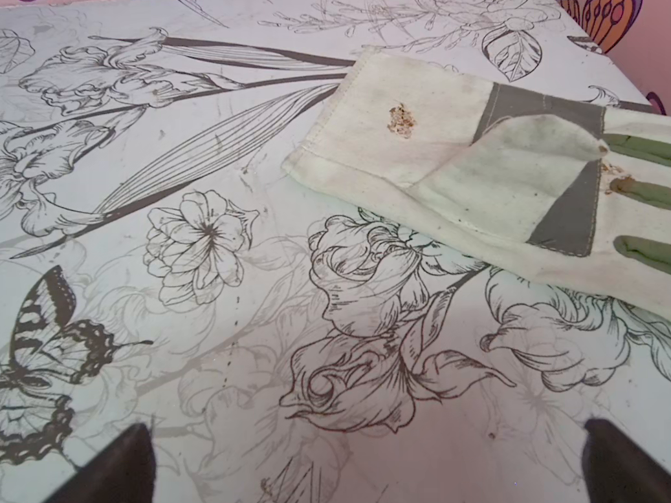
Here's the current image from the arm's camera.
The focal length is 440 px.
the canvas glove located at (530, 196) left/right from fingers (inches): 2.9 to the right
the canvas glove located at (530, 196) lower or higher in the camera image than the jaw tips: higher
